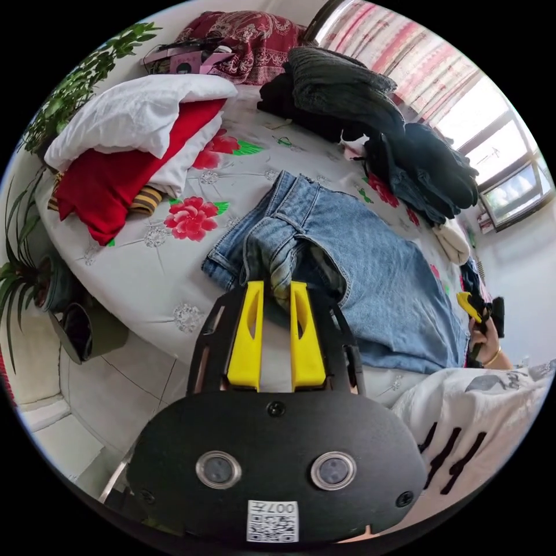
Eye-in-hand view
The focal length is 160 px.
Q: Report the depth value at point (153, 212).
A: I'd say 20 centimeters.
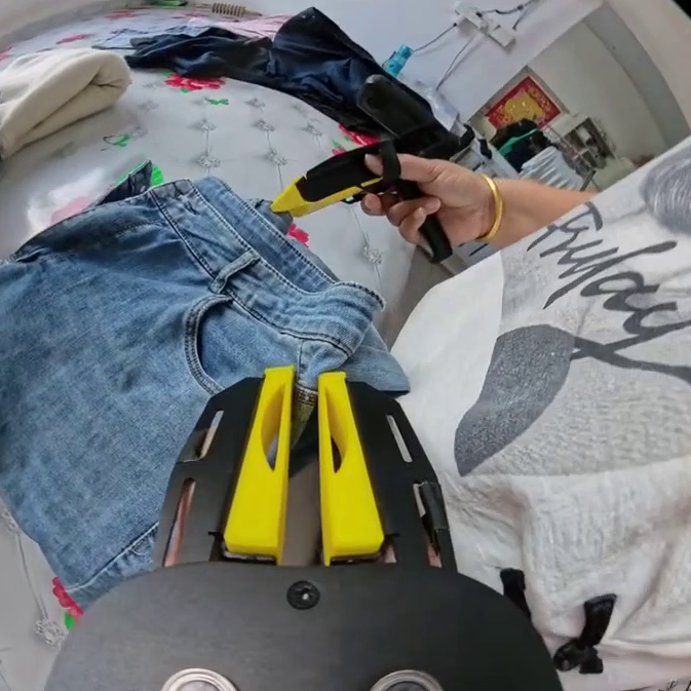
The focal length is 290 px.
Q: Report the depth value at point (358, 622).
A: I'd say 4 centimeters.
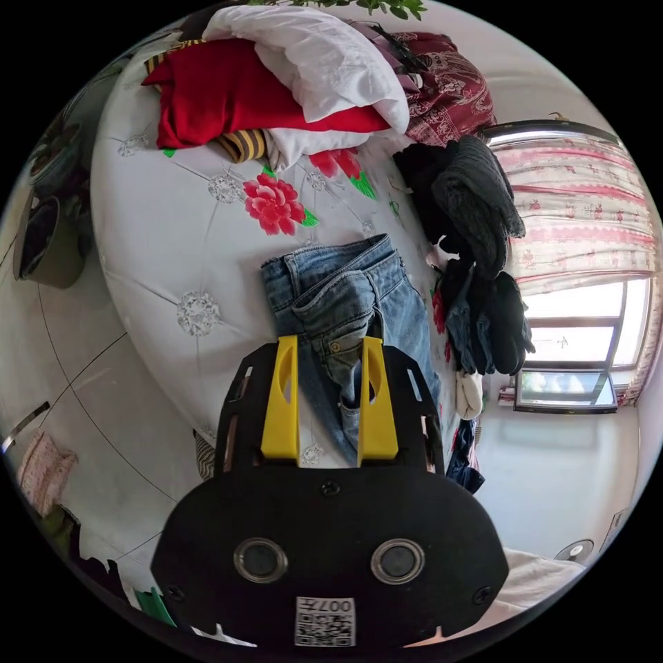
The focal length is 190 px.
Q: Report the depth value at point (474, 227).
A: I'd say 39 centimeters.
